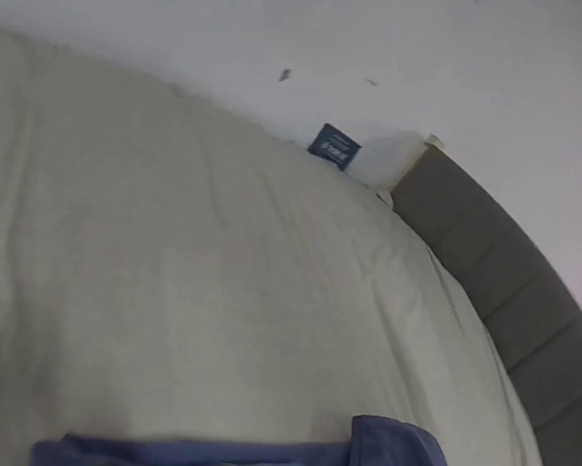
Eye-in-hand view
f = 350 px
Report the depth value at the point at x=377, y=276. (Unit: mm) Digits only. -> 660
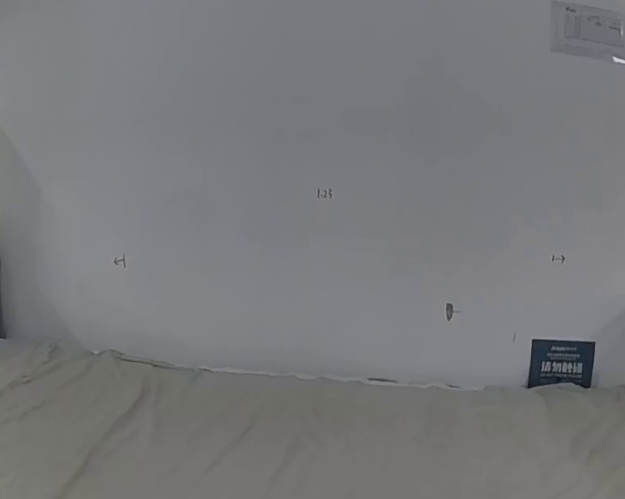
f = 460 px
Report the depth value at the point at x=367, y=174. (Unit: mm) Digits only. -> 1164
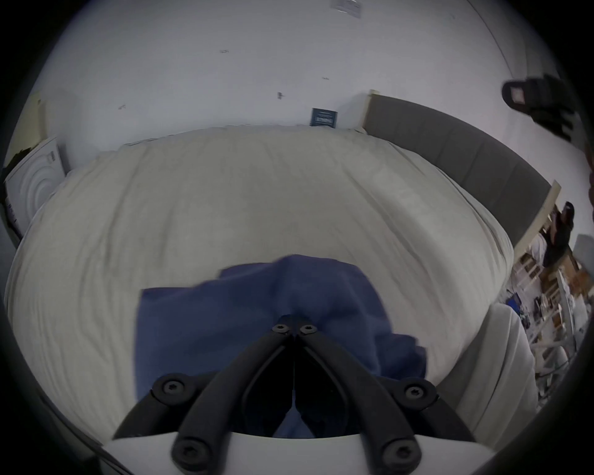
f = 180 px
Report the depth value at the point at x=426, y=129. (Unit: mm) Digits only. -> 569
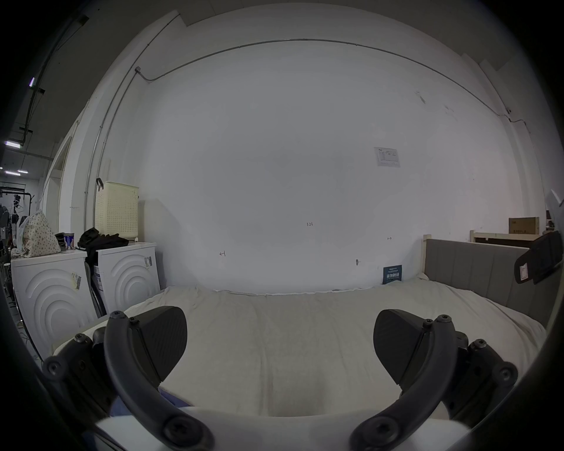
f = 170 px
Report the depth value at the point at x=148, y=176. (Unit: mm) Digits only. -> 1262
